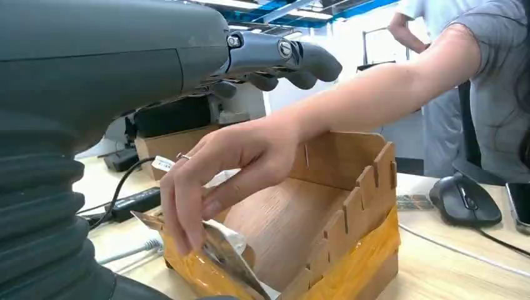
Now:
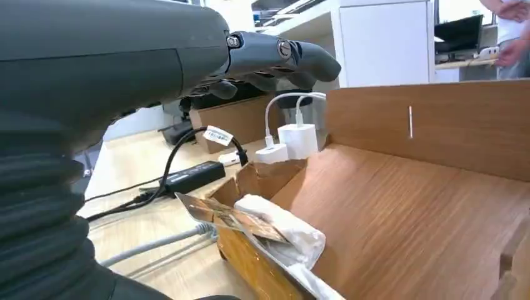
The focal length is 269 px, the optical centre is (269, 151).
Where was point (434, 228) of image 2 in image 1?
[315, 227]
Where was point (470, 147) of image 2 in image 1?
[339, 173]
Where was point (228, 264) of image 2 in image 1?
[173, 271]
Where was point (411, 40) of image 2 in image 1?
[324, 90]
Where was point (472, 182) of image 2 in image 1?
[340, 196]
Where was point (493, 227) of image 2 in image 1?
hidden
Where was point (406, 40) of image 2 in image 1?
[320, 90]
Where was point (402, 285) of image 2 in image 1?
[292, 264]
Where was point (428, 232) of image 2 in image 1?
[311, 230]
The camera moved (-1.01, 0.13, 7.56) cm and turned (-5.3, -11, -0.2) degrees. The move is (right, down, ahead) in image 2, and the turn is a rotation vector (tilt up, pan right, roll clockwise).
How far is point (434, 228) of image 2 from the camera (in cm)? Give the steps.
Same point in image 1: (315, 227)
Lens distortion: small
Corrected for the turn = (315, 227) rotated by (5.3, 11, 0.2) degrees = (369, 204)
Disparity in x = 369 - 434 = -65 px
Pixels from centre = 369 - 269 = 100 px
Depth = (focal length * move right - pixels from centre * move ahead) / disparity = (269 * (-1.01) - 100 * 7.56) / (-65) = (-271.69 - 756) / (-65) = -1027.69 / (-65) = 15.8 cm
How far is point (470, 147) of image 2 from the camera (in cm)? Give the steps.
Same point in image 1: (339, 173)
Lens distortion: small
Corrected for the turn = (339, 173) rotated by (5.3, 11, 0.2) degrees = (397, 149)
Disparity in x = 397 - 470 = -73 px
Pixels from centre = 397 - 269 = 128 px
Depth = (focal length * move right - pixels from centre * move ahead) / disparity = (269 * (-1.01) - 128 * 7.56) / (-73) = (-271.69 - 967.68) / (-73) = -1239.37 / (-73) = 17.0 cm
